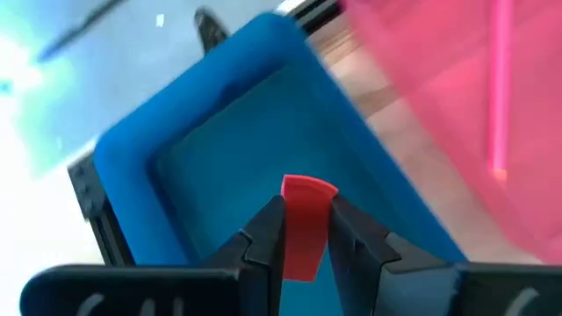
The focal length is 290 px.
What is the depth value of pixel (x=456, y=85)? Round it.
0.22m
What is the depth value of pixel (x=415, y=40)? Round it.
0.24m
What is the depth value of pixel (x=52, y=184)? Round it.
0.32m
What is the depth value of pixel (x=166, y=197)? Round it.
0.27m
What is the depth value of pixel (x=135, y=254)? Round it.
0.20m
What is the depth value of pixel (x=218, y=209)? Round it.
0.26m
